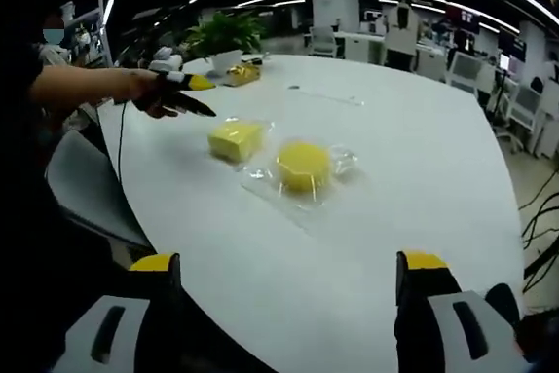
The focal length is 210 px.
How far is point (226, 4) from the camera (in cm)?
421.0
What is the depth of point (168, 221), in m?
0.279
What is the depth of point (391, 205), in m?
0.272
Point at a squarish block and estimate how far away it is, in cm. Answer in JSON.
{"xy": [235, 140], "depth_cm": 36.3}
